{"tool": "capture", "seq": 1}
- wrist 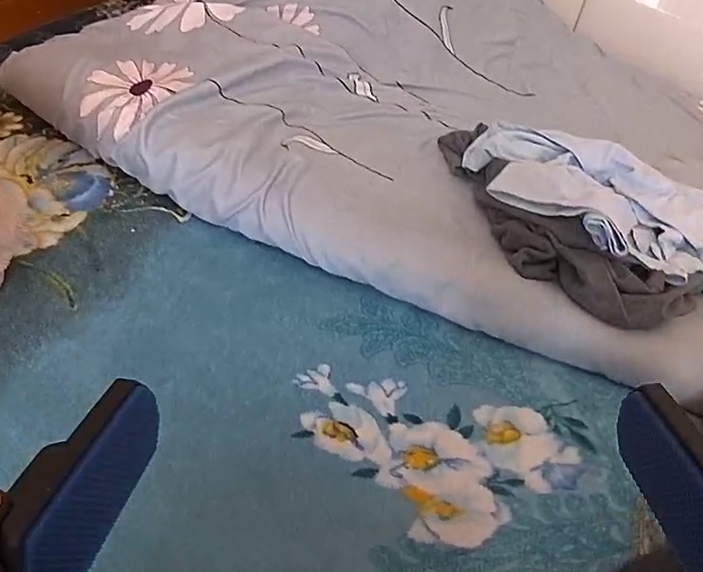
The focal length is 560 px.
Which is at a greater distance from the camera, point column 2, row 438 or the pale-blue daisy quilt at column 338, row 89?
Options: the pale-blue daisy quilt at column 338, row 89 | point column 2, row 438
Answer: the pale-blue daisy quilt at column 338, row 89
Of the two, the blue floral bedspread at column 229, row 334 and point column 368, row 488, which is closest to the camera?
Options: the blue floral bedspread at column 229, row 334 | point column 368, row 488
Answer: point column 368, row 488
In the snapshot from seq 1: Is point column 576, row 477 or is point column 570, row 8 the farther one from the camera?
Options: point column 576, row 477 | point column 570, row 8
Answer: point column 570, row 8
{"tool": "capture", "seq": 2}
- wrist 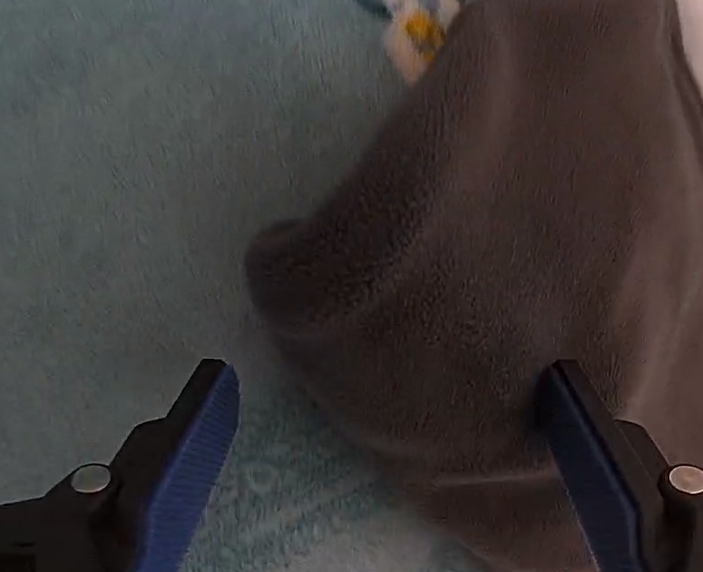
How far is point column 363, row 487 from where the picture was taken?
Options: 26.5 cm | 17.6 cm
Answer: 17.6 cm
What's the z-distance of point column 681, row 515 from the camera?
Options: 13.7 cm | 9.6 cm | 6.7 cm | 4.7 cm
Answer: 6.7 cm
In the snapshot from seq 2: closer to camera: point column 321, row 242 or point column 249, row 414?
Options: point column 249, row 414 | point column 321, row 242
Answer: point column 321, row 242
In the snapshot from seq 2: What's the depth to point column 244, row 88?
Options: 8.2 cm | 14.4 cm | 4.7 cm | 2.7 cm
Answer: 14.4 cm
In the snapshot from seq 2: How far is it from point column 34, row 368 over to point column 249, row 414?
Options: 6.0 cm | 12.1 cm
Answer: 6.0 cm
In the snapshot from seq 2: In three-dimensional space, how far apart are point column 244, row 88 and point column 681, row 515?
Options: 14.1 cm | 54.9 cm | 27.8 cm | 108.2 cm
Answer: 14.1 cm
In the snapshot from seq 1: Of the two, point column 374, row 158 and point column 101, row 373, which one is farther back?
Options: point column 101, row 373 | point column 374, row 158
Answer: point column 374, row 158
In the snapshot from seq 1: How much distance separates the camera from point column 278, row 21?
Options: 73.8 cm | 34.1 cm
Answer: 73.8 cm
